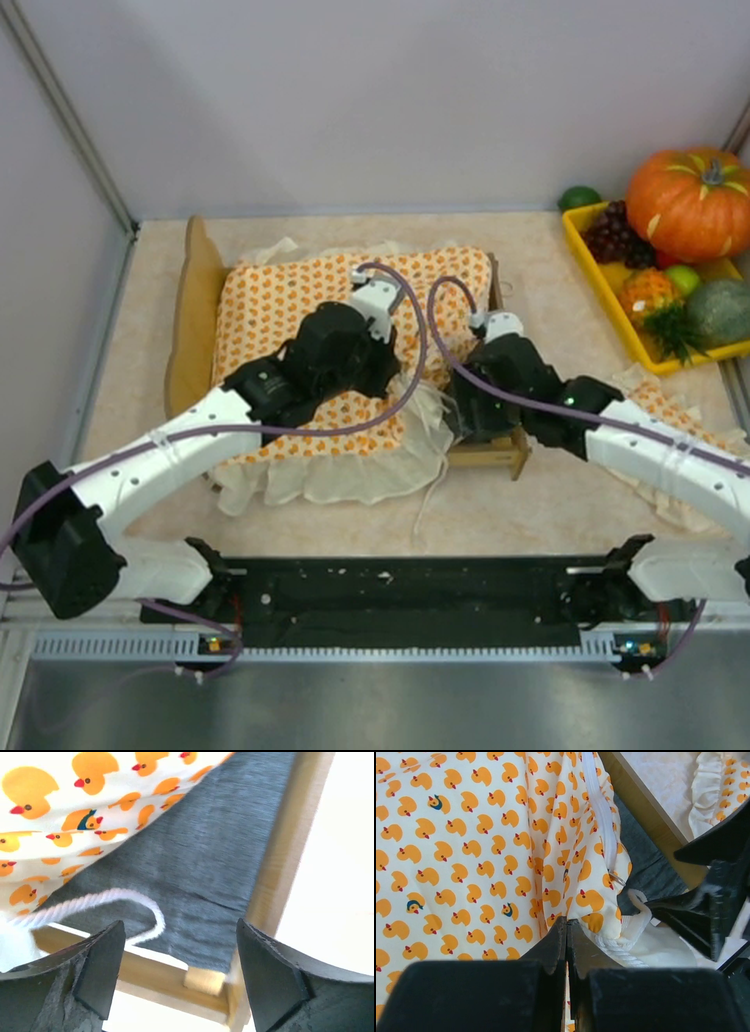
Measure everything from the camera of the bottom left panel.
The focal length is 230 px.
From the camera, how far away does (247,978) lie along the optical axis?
0.399ft

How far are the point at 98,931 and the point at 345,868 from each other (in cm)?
25.8

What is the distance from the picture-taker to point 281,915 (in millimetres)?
144

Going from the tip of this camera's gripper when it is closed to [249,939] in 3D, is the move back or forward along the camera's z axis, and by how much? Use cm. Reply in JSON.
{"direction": "back", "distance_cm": 2.8}

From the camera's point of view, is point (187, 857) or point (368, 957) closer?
point (187, 857)

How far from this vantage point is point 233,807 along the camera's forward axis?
0.169 meters

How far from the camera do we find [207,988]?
0.184 m

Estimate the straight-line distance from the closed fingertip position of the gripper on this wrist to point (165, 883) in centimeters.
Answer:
5.0

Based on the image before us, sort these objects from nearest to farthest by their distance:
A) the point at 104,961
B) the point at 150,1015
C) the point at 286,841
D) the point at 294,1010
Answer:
the point at 294,1010
the point at 104,961
the point at 286,841
the point at 150,1015

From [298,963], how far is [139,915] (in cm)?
13.5

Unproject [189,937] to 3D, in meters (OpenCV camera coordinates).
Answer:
(0.002, 0.035, 0.184)

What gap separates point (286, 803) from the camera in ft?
0.535

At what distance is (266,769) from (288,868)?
0.077m

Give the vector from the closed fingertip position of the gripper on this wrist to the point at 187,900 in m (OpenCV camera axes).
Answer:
(0.004, -0.015, 0.034)

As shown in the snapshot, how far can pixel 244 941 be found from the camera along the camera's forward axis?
12.9cm

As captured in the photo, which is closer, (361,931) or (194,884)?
(194,884)

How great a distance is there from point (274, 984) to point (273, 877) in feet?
0.275

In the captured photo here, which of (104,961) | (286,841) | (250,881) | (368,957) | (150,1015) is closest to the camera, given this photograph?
(104,961)

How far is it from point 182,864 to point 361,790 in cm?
20.7

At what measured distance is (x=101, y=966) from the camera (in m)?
0.103

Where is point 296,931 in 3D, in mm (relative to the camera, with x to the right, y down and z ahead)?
(123, 41, 255)

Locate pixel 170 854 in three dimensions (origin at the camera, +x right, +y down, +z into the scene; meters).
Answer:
(-0.013, -0.032, 0.183)

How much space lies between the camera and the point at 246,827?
6.60 inches

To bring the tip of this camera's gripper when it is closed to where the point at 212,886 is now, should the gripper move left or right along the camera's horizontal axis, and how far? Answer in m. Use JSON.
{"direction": "right", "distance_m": 0.023}

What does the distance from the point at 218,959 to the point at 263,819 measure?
112 millimetres

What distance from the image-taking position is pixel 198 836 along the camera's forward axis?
0.581 feet

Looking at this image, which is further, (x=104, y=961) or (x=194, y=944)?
(x=194, y=944)
